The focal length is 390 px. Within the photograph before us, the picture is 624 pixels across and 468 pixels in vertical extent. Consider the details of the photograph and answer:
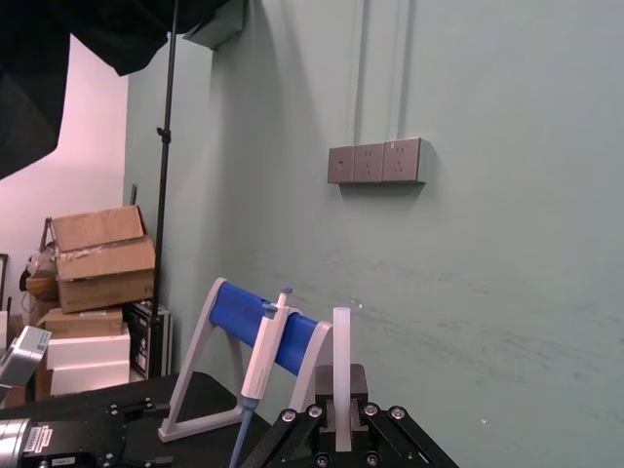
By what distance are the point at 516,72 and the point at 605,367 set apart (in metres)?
0.489

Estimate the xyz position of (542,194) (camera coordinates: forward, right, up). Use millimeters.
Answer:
(618, 368, 74)

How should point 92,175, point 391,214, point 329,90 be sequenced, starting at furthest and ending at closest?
point 92,175 → point 329,90 → point 391,214

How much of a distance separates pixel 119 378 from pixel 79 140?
1.450 metres

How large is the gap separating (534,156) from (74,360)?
1747 millimetres

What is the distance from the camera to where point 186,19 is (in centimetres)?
112.2

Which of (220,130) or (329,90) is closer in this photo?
(329,90)

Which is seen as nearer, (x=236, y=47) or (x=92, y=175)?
(x=236, y=47)

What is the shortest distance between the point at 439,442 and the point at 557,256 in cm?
41.9

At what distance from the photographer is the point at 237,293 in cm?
61.4

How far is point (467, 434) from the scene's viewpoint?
70.2 centimetres

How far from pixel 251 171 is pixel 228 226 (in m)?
0.230

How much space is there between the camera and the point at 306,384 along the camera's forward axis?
17.32 inches

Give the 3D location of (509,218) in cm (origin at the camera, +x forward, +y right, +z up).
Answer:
(65.6, 33.2, 3.7)

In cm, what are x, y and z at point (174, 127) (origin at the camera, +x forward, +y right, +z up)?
(177.4, -65.8, 52.5)

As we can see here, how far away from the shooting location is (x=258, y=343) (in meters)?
0.486

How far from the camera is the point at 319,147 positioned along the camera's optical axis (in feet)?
3.344

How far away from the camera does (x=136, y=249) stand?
1.747m

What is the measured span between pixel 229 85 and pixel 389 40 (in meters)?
0.732

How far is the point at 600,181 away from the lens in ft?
1.847

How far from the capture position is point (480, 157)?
2.283 feet

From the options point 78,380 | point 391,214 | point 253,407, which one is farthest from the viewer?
point 78,380

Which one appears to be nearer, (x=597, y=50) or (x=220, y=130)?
(x=597, y=50)
